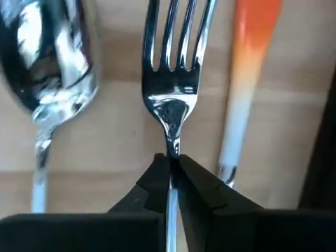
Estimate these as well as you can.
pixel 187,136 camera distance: 12 centimetres
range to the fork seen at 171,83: 10 centimetres
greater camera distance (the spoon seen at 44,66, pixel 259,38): pixel 259,38
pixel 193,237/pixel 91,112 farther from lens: pixel 91,112
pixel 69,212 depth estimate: 12 centimetres
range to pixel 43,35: 8 centimetres
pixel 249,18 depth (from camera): 10 centimetres
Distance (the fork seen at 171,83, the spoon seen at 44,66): 5 centimetres
